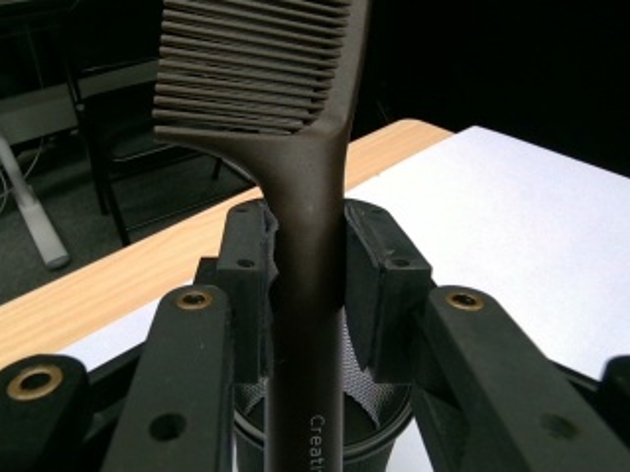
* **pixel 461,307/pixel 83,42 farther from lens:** Pixel 83,42.
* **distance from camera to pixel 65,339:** 31.2 centimeters.
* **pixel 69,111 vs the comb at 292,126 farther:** Pixel 69,111.
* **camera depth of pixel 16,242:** 130.0 centimeters.
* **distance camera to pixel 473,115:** 134.3 centimeters.
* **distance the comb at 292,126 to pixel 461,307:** 5.4 centimeters.
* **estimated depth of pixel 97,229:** 137.1 centimeters.
